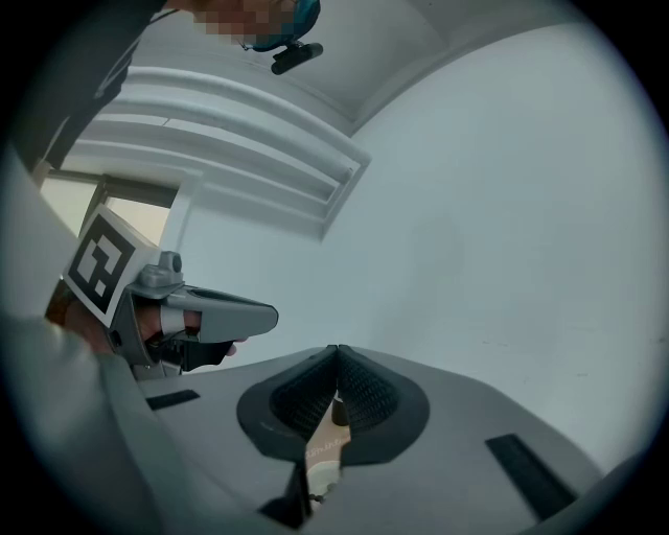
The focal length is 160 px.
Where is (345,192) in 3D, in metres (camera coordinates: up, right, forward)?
(0.525, 0.067, 1.055)

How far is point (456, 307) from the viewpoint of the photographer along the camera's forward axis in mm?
392

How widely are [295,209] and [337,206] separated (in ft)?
1.048

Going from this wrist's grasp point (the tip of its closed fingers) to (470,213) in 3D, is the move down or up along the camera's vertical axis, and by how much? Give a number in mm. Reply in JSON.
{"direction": "up", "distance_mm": 219}

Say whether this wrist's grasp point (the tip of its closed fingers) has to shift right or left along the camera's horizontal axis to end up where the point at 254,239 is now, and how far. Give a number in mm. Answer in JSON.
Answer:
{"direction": "left", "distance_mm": 527}

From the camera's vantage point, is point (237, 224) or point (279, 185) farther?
point (279, 185)

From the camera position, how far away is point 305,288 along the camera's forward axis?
1.110m

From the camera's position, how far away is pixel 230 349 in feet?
0.486

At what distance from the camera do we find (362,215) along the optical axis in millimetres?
850

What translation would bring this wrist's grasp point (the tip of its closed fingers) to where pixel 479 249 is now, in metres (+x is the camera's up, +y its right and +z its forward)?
(0.104, 0.421, 0.255)

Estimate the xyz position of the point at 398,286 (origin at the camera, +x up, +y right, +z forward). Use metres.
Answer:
(-0.078, 0.242, 0.581)

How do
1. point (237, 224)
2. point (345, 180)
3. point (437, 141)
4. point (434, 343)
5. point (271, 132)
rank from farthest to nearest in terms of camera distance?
point (345, 180) → point (237, 224) → point (271, 132) → point (437, 141) → point (434, 343)

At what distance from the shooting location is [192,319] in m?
0.096

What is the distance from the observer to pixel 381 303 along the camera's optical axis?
0.635 m

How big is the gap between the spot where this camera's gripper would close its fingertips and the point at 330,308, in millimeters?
846

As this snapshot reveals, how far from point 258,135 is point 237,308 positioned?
42.03 inches

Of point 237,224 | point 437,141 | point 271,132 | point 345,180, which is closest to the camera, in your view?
point 437,141

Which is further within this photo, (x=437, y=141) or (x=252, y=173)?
(x=252, y=173)

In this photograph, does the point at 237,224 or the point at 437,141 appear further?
the point at 237,224

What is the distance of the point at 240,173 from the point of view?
931 millimetres

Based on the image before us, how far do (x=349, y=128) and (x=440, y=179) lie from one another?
60.53 inches

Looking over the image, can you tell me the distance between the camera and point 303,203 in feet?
3.880

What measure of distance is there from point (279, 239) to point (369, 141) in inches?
37.04

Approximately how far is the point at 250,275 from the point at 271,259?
17.1 centimetres

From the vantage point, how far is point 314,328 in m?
1.057

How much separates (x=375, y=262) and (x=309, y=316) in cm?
65.8

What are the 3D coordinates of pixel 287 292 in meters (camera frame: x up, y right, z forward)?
(-0.173, -0.327, 1.040)
